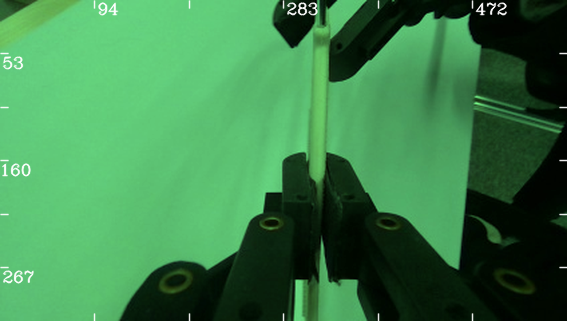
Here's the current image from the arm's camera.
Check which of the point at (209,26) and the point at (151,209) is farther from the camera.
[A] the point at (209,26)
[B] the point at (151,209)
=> A
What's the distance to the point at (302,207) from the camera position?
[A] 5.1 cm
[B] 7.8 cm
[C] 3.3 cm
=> B
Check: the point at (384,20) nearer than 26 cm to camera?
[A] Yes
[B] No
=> A
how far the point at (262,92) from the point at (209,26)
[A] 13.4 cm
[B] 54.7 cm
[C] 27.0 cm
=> A
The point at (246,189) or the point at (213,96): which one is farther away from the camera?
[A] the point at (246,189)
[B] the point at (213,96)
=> B
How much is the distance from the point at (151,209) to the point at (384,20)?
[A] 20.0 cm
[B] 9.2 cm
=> A
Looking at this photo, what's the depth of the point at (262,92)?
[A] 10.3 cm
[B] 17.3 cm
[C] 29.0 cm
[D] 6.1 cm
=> C
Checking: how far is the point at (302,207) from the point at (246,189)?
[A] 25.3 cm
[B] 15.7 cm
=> B
